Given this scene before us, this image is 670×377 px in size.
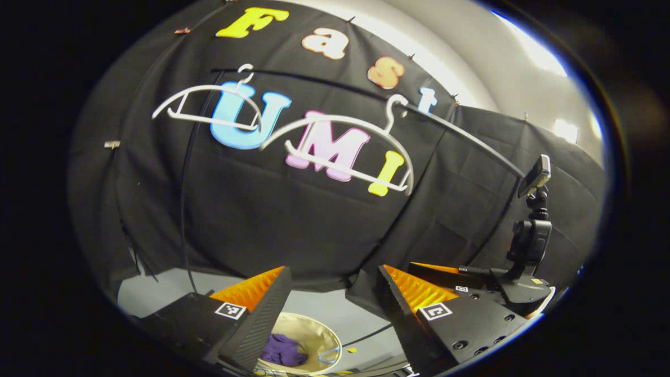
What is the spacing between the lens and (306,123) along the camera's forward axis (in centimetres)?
69.8

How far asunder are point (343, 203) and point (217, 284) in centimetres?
94.6

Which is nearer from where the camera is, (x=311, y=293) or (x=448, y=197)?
(x=448, y=197)

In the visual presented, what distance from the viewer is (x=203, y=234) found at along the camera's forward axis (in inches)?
27.80

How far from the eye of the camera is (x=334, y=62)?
0.629 m

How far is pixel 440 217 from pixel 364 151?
565 mm

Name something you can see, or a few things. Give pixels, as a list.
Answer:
- rail [470, 138]

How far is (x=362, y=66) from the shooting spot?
2.225 ft

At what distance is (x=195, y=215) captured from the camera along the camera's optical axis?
2.155ft

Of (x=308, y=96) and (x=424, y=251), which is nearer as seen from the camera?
(x=308, y=96)

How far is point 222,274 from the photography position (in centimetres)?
83.3

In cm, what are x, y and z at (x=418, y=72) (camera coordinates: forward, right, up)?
(76.8, 49.2, 77.4)

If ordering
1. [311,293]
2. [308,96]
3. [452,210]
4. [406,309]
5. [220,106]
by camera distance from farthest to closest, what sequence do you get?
1. [311,293]
2. [452,210]
3. [308,96]
4. [220,106]
5. [406,309]

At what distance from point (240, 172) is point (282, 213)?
285mm

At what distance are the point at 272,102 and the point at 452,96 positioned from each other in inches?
37.95

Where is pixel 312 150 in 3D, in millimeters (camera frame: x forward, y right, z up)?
(767, -100, 190)

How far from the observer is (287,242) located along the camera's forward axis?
872mm

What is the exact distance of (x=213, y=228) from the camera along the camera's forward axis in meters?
0.717
